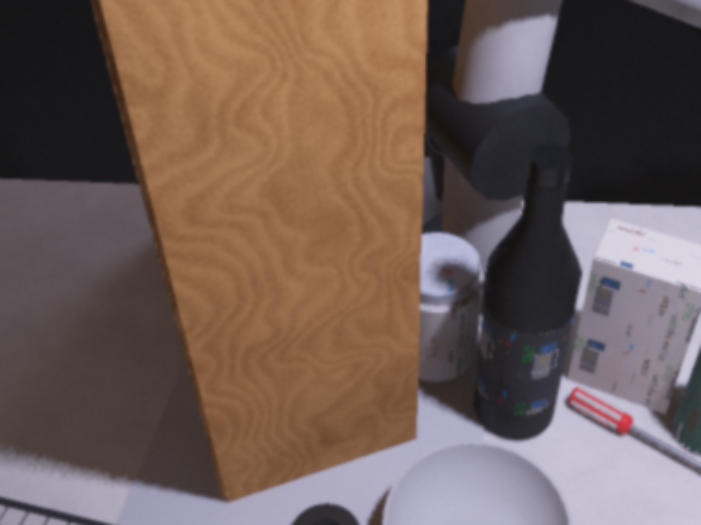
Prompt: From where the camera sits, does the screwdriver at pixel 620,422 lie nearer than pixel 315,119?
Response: No.

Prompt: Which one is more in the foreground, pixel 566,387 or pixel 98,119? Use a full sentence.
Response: Of pixel 98,119 and pixel 566,387, the one nearer the lens is pixel 566,387.

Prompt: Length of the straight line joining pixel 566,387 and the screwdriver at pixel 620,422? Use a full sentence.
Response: The 3D distance between pixel 566,387 and the screwdriver at pixel 620,422 comes to 67 mm.

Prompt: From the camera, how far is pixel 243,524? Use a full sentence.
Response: The camera is separated from pixel 243,524 by 767 mm.

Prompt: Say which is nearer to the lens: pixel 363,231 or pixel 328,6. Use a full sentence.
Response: In the depth comparison of pixel 363,231 and pixel 328,6, the closer one is pixel 328,6.

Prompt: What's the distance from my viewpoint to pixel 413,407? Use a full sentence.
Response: The estimated depth of pixel 413,407 from the camera is 779 mm.

